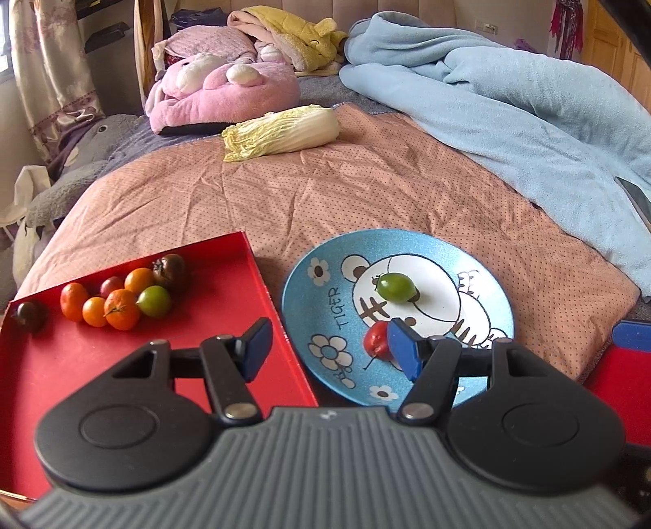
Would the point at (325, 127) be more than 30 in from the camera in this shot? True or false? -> False.
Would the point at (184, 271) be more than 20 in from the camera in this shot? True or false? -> False.
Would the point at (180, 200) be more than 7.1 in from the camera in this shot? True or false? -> True.
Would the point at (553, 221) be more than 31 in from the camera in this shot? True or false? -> False.
